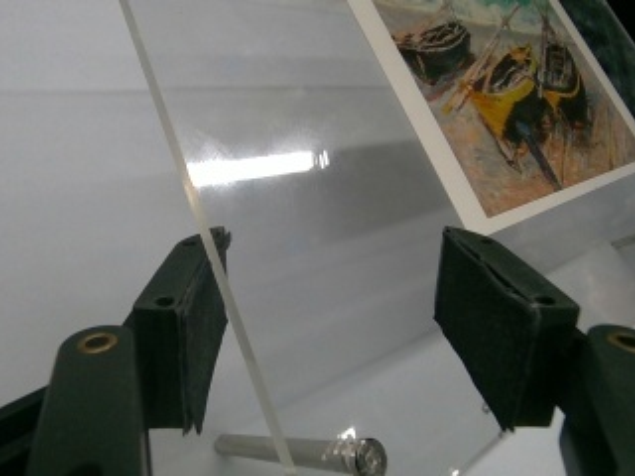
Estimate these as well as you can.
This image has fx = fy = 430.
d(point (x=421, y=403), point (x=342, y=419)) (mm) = 36
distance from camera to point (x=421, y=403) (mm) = 172
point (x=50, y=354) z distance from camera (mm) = 128
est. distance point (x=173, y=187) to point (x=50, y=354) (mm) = 90
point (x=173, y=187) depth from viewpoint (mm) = 193
